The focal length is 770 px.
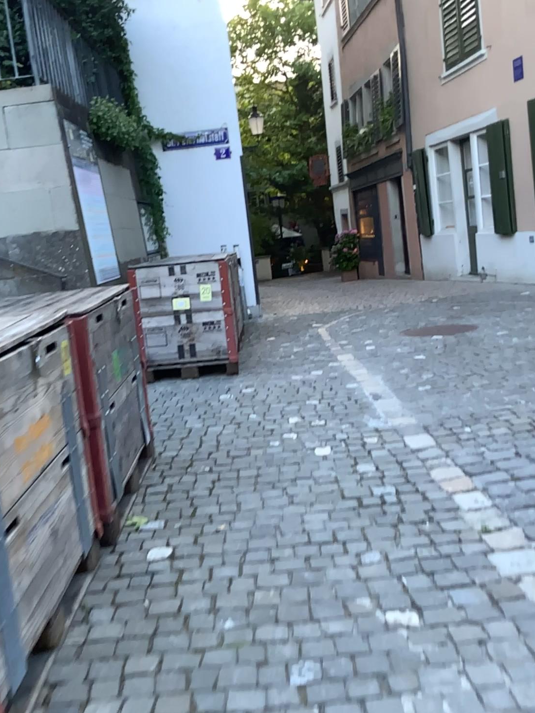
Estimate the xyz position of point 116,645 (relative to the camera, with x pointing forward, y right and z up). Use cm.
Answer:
(235, -46, -87)

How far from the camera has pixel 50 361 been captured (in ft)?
8.11

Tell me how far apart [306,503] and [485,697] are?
57.6 inches

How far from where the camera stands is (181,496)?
11.8 ft

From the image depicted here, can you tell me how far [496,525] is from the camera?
2.93 meters

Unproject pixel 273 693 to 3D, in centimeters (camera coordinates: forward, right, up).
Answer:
(207, 1, -89)

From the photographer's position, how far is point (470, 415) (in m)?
4.39

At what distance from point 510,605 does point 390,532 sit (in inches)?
26.2

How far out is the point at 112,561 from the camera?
294cm

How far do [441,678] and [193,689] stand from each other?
658 millimetres

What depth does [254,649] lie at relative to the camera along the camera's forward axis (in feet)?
7.47

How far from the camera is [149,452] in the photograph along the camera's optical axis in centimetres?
424

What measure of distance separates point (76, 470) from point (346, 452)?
5.38 ft

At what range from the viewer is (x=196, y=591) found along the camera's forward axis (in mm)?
2665

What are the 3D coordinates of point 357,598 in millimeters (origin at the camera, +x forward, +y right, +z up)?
(2515, 287, -776)

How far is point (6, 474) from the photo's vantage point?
6.67 ft
